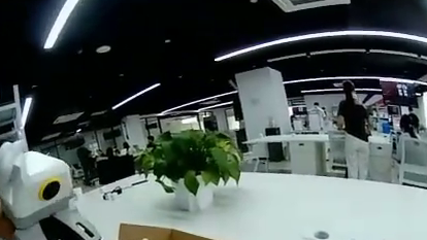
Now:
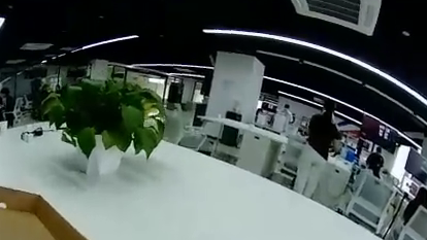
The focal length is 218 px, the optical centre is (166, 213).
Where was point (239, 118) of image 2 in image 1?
[278, 132]
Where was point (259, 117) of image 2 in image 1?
[295, 124]
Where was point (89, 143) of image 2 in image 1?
[194, 184]
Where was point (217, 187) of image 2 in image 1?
[292, 194]
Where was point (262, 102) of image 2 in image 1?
[292, 108]
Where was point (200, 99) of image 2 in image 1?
[237, 125]
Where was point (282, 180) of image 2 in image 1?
[337, 175]
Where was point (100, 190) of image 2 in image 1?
[208, 218]
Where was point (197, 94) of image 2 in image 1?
[232, 121]
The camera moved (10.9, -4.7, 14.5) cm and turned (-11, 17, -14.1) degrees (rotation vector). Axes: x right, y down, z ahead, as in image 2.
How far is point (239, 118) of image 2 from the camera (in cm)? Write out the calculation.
Same point in image 1: (278, 132)
Lens distortion: too large to triangulate
Estimated depth ≈ 456.3 cm
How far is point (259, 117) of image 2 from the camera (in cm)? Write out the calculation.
Same point in image 1: (295, 124)
Lens distortion: too large to triangulate
Estimated depth ≈ 465.8 cm
